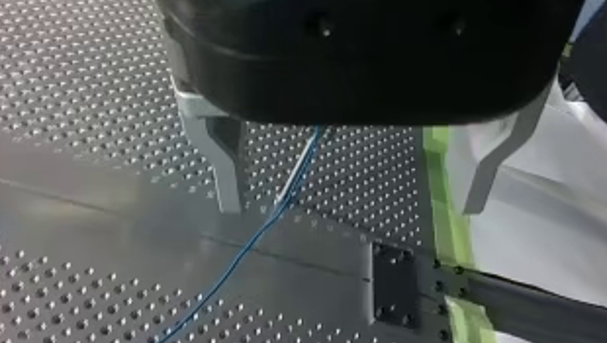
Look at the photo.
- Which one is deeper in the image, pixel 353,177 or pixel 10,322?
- Pixel 353,177
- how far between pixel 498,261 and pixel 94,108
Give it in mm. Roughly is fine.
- ~508 mm
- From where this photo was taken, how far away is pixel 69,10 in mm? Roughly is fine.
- ~751 mm
